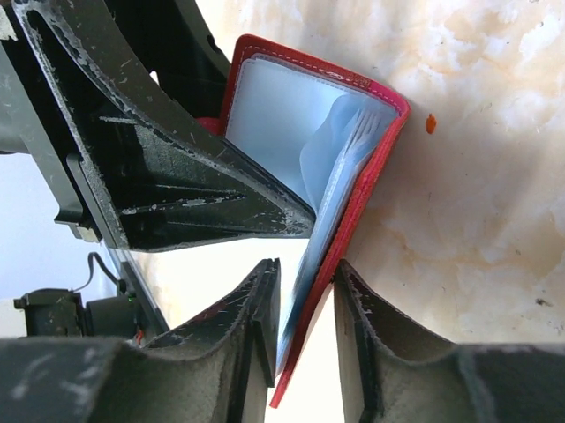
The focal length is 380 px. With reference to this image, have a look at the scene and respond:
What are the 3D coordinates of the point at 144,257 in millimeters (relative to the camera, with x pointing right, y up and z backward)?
(-188, -64, -540)

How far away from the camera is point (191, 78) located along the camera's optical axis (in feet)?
0.565

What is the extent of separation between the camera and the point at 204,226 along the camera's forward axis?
0.571 ft

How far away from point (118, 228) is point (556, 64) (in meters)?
0.164

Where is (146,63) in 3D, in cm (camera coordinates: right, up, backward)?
(-5.8, 6.4, -17.0)

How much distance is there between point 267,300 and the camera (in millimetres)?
103

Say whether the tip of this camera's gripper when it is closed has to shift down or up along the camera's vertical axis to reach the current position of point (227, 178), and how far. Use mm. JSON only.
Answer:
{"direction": "up", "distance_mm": 34}

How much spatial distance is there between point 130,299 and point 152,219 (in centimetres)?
41.3

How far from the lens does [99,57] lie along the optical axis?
4.37 inches

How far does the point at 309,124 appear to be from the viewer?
0.577 feet

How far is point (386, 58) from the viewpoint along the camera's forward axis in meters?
0.159

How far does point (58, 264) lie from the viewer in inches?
30.60

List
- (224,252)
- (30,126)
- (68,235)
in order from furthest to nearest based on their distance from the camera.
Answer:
1. (68,235)
2. (224,252)
3. (30,126)

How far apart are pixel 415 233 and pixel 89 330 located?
47.6 centimetres

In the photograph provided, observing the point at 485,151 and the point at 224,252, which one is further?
the point at 224,252

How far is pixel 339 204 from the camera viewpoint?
128mm

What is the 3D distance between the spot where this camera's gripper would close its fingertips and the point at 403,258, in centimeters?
4.4

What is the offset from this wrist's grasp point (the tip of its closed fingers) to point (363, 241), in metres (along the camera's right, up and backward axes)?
(0.029, 0.007, -0.031)

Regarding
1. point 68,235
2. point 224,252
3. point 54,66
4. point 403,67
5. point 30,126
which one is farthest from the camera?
point 68,235

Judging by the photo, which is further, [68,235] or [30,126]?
[68,235]

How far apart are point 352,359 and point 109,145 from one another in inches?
4.39

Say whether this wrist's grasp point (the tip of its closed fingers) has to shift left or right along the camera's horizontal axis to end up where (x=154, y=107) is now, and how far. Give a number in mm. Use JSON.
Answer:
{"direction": "left", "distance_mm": 50}

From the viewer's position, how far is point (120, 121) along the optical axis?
0.424ft

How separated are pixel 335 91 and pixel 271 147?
40 millimetres

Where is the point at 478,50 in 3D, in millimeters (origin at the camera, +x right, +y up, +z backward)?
(67, 55, -125)

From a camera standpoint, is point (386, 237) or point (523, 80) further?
point (386, 237)

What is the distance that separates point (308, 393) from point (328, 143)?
0.157 m
